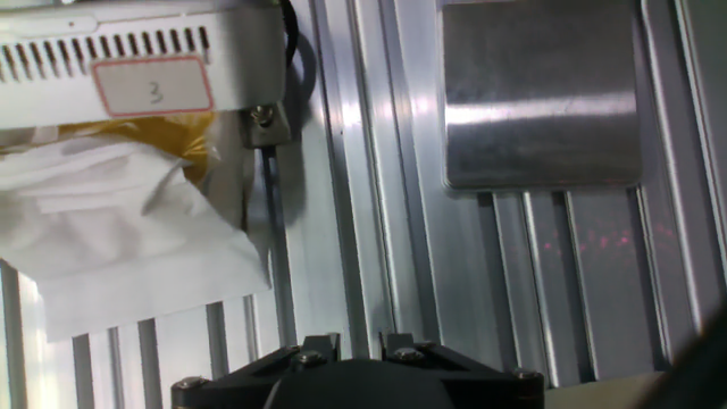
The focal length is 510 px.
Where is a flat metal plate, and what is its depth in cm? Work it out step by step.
Position in the image: (540, 97)
Endpoints: (447, 95), (635, 90)
Apparent size = √((635 - 447)² + (95 - 90)²) = 188 px
Real size ≈ 9.5 cm
Distance = focal length × real size / apparent size = 510 × 9.5 / 188 = 25.8 cm
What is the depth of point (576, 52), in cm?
26.7
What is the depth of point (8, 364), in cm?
29.3
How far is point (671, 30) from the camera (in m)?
0.283
